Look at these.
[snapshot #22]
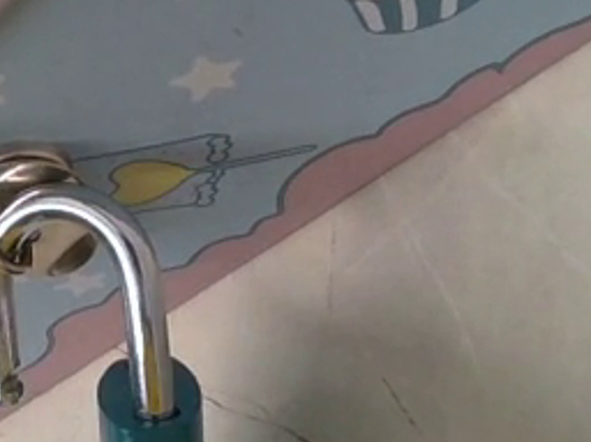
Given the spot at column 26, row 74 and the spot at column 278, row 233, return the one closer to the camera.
spot at column 26, row 74

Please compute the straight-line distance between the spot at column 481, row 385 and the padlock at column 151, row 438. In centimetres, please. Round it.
4

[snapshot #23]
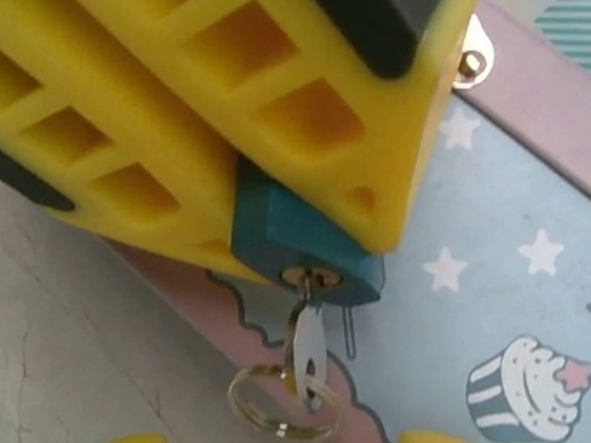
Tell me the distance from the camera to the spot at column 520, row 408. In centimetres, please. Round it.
11

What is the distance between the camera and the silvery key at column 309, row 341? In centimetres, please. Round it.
10

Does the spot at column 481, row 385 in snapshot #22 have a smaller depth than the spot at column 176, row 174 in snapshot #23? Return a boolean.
False

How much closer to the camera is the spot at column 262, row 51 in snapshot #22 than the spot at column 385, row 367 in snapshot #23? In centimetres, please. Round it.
2

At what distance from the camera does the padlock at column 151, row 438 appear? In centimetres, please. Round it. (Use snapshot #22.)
9

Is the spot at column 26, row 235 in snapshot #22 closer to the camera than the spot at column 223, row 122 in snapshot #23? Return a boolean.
False

